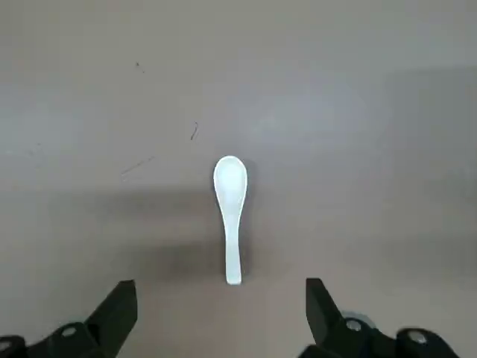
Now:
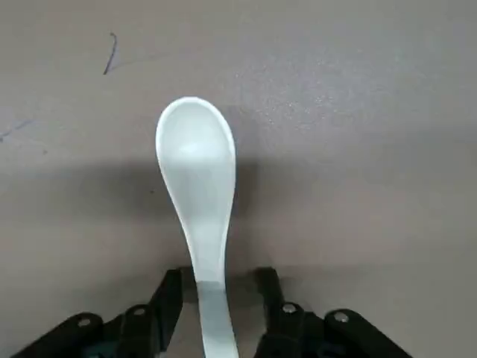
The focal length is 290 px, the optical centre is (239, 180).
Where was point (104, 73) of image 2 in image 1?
[190, 139]
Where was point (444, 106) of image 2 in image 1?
[337, 164]
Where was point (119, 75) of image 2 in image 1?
[197, 141]
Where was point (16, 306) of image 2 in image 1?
[136, 243]
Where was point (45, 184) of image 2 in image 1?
[157, 186]
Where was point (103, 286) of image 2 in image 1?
[178, 236]
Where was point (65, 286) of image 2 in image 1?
[161, 235]
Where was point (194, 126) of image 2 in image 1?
[229, 166]
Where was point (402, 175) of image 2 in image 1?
[319, 193]
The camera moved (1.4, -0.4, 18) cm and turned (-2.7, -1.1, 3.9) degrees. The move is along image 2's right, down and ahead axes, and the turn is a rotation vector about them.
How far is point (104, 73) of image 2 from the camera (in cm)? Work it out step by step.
Same point in image 1: (190, 139)
Lens distortion: small
Without the rotation = (190, 139) rotated by (2.7, 1.1, -3.9) degrees = (192, 128)
Shift in x = 192 − 104 = 88 px
Pixels from centre = 192 − 239 = -47 px
Depth = (focal length × move right − pixels from centre × move ahead) / shift = (290 × 1.4 − (-47) × 18) / 88 = (406 − (-846)) / 88 = 1252 / 88 = 14.2 cm
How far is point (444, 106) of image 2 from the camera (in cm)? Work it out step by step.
Same point in image 1: (337, 164)
Lens distortion: small
Without the rotation = (337, 164) rotated by (2.7, 1.1, -3.9) degrees = (342, 143)
Shift in x = 342 − 444 = -102 px
Pixels from centre = 342 − 239 = 103 px
Depth = (focal length × move right − pixels from centre × move ahead) / shift = (290 × 1.4 − 103 × 18) / (-102) = (406 − 1854) / (-102) = -1448 / (-102) = 14.2 cm
